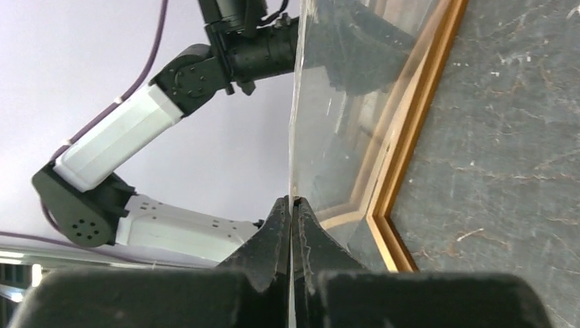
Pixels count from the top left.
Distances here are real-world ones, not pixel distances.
Question: The point at x=444, y=122 to the point at x=93, y=107, how far?
Answer: 0.728 m

Question: The point at x=492, y=199 to the point at x=138, y=216, how far?
Answer: 0.438 m

Question: The point at x=472, y=59 to the point at x=347, y=265, how far?
Answer: 0.310 m

Question: Say whether the point at x=483, y=288 sits closer to the lens than the point at x=492, y=199 does.
Answer: Yes

Question: distance camera the point at x=347, y=265
Answer: 0.080 m.

